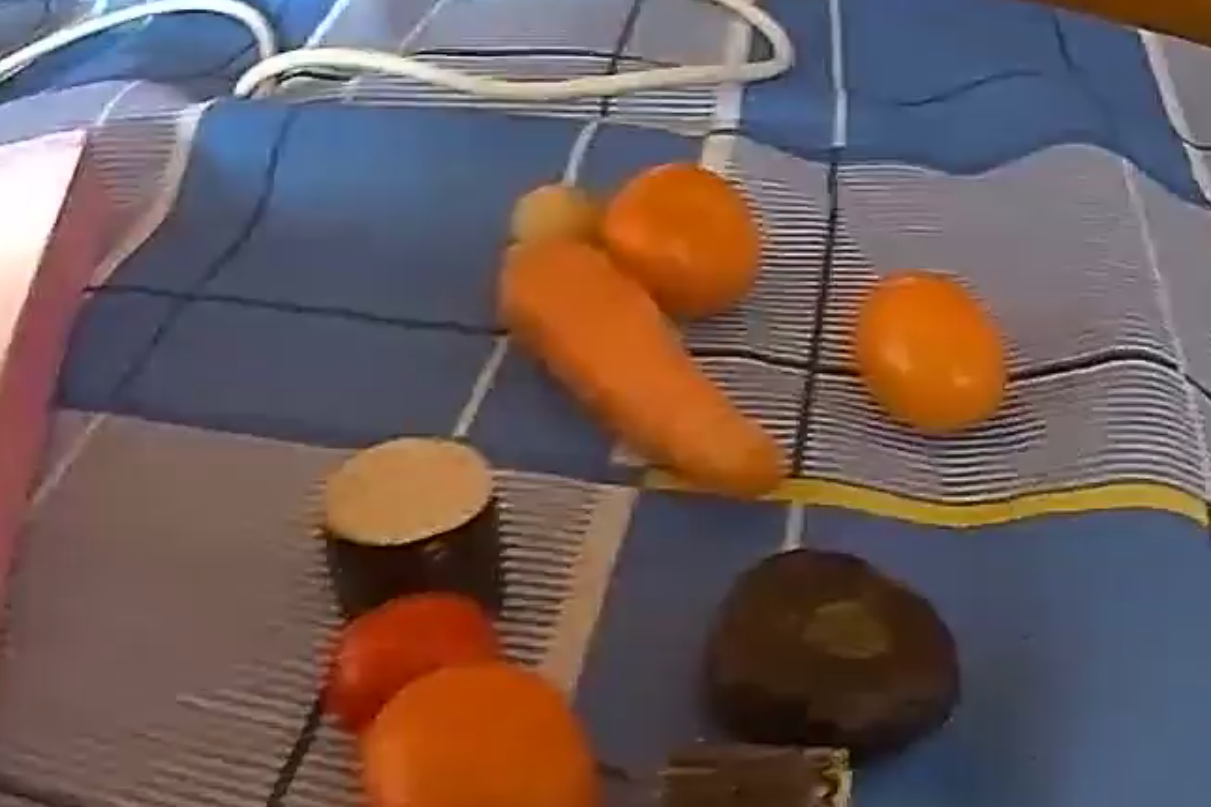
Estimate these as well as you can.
Operator: Rotating the picture 90 degrees counterclockwise, which would sit farther left, the carrot or the red tomato at x=398, y=640?
Robot: The carrot
Operator: A horizontal line sweeps down the photo from the top edge. Which of the carrot or the red tomato at x=398, y=640 does it touch first?
Robot: The carrot
